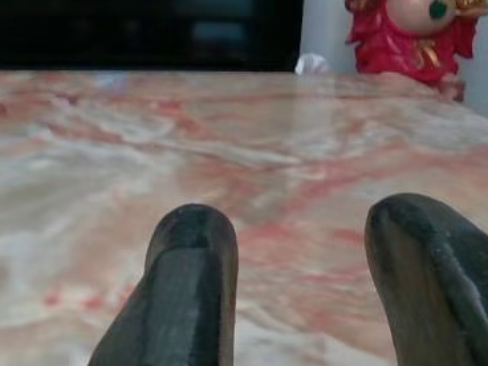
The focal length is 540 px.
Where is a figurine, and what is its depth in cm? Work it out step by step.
Position in the image: (414, 0)
Edges: (354, 15), (482, 15)
Size in pixels = 482 − 354 = 128 px
Actual size ≈ 27.6 cm
Distance = focal length × actual size ÷ size in pixels = 540 × 27.6 ÷ 128 = 116.4 cm
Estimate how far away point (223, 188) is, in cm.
44.4
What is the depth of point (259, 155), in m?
0.513
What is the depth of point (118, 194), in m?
0.427
